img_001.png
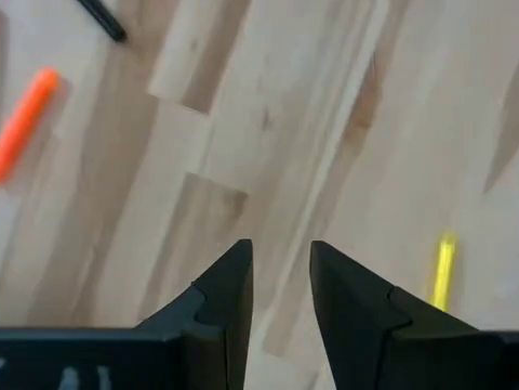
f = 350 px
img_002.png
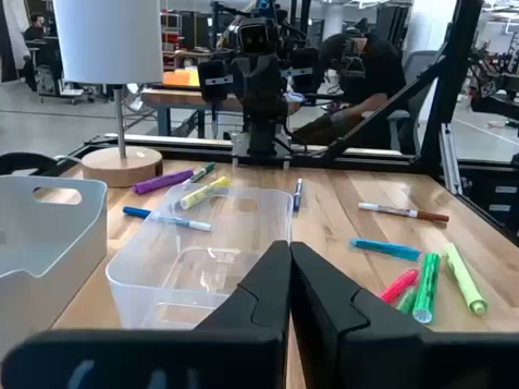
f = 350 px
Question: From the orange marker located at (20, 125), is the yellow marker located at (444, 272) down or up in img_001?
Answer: Down

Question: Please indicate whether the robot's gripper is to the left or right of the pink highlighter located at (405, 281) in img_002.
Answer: Left

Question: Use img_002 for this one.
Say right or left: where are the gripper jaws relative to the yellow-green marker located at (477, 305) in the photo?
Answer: Left

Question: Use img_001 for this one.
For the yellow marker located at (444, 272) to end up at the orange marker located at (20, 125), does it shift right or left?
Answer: Left

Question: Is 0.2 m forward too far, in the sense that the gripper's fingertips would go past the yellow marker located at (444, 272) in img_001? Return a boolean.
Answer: True

